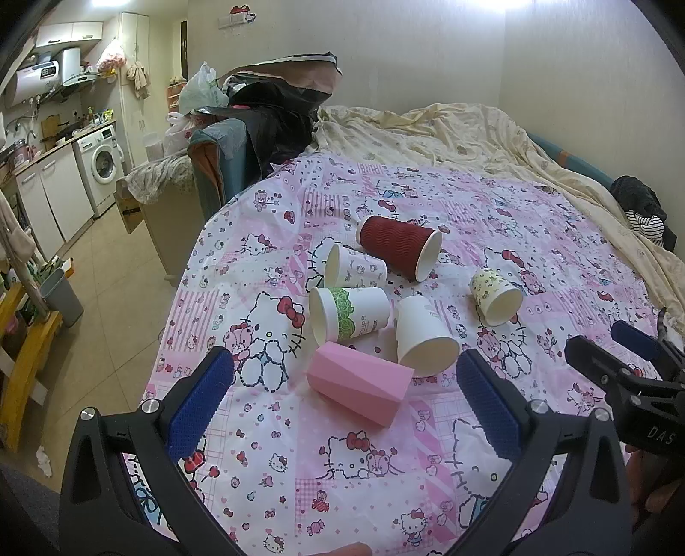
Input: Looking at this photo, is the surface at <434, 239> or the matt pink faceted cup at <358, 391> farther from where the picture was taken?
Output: The surface at <434, 239>
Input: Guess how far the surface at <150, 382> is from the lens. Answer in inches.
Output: About 9.8 inches
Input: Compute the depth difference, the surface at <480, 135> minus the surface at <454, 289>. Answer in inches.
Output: About 31.5 inches
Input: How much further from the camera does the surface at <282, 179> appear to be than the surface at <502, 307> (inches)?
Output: About 7.3 inches
